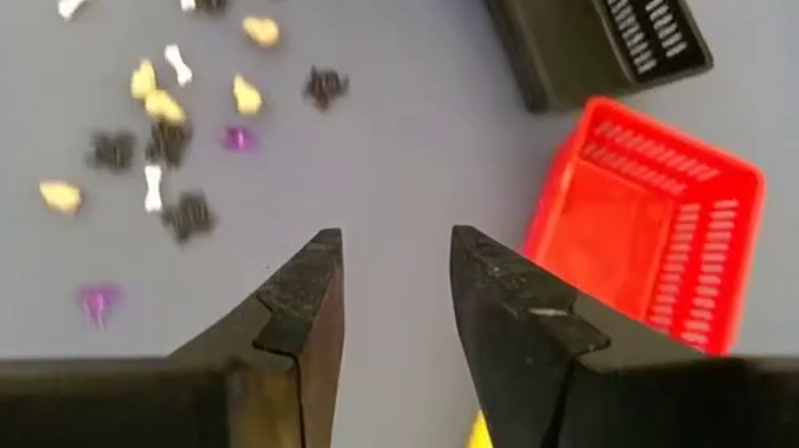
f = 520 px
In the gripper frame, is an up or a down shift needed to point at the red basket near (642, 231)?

down

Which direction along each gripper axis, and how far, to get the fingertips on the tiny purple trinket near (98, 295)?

left 15.5 cm, down 11.9 cm and forward 16.3 cm

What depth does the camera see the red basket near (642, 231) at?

34.3 cm

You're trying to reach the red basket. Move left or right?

right

